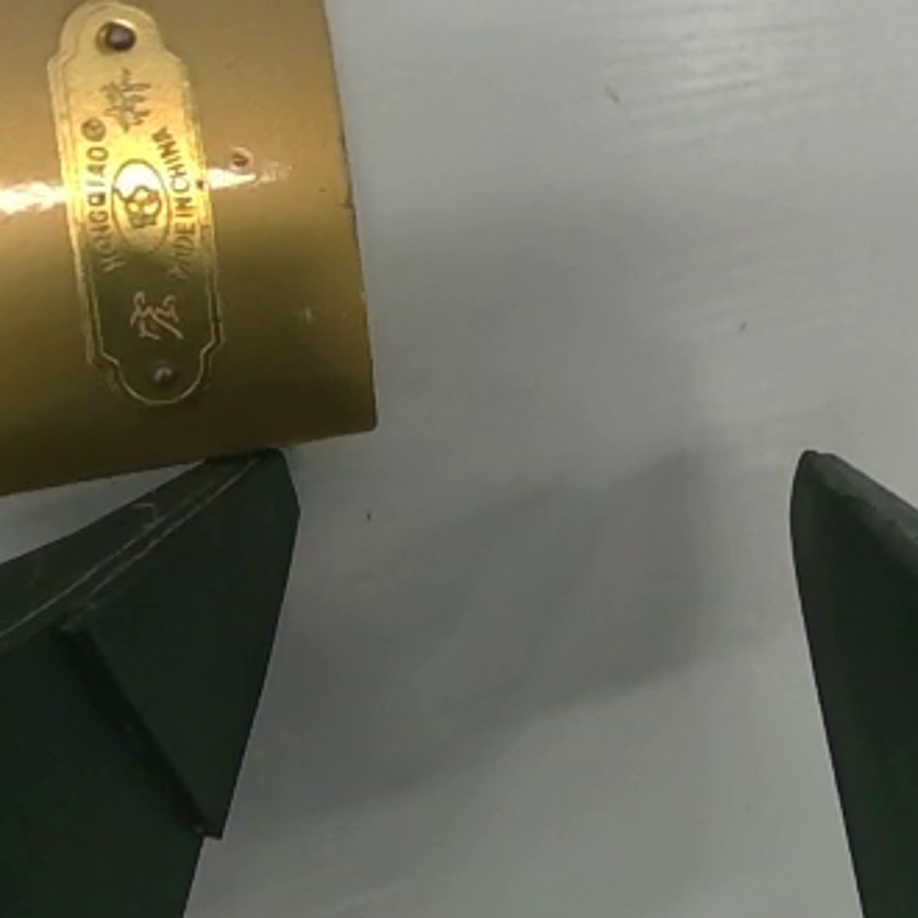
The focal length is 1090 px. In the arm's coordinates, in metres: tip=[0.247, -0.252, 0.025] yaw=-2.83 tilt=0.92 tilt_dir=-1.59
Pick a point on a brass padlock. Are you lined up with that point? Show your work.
Brass padlock: at (121, 140)
Where the gripper would land if it went straight down: (493, 449)
Error right in the image ≈ -0.052 m
Error up in the image ≈ 0.040 m
Image right, in the arm's axes = (cos(yaw), sin(yaw)) = (cos(-2.83), sin(-2.83)) = (-0.952, -0.307)
Image up, in the arm's axes = (-sin(yaw), cos(yaw)) = (0.307, -0.952)
Move = error right · image right + error up · image up = -0.052 · (-0.952, -0.307) + 0.040 · (0.307, -0.952) = (0.062, -0.022) m
New position = tip + move = (0.247, -0.252) + (0.062, -0.022) = (0.309, -0.274) m
Distance to move = √(0.062² + (-0.022)²) = 0.066 m
Lined up (within 0.02 m)? 0.066 ≥ 0.02, so no
